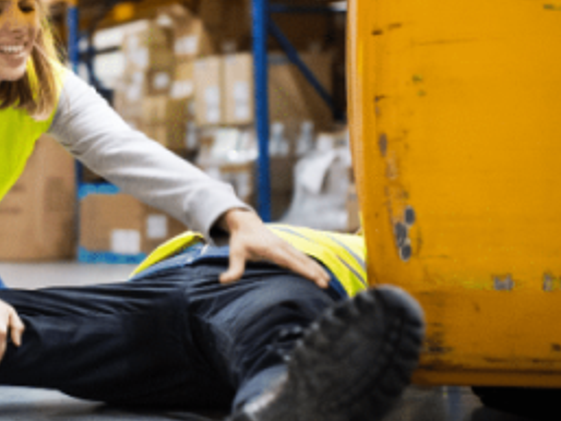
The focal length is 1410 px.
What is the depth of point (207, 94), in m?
6.988
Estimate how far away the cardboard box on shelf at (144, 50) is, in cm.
772.3
